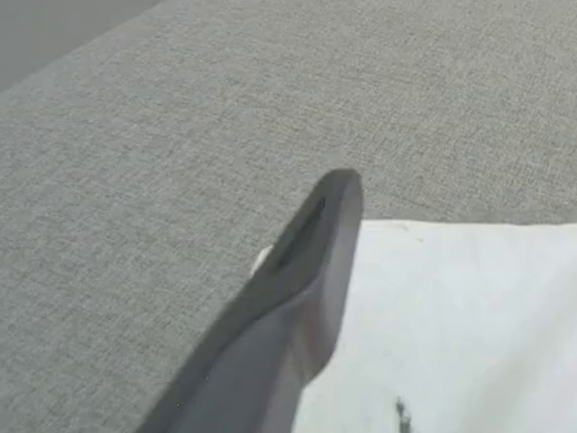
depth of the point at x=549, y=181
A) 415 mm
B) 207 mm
B
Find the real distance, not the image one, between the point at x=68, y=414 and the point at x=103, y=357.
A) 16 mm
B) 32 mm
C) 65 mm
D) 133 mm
A
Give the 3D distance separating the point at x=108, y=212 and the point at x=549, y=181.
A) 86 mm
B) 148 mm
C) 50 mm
B
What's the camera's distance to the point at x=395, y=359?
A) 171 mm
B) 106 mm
A
